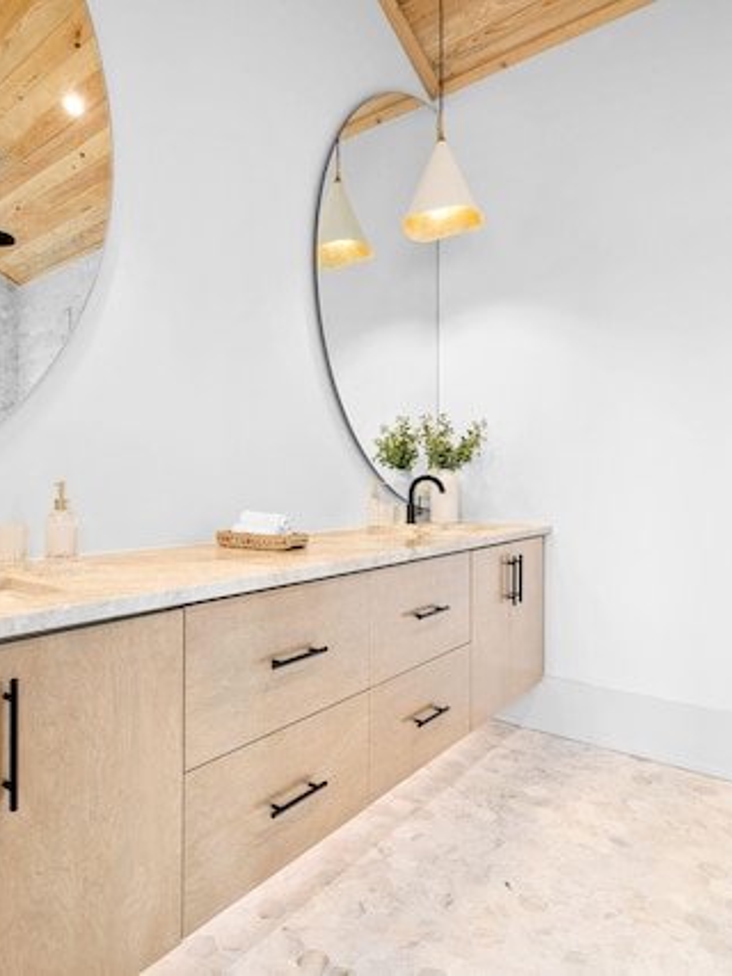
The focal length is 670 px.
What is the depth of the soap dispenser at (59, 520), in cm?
149.6
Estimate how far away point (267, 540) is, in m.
1.735
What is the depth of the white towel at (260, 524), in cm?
178.4
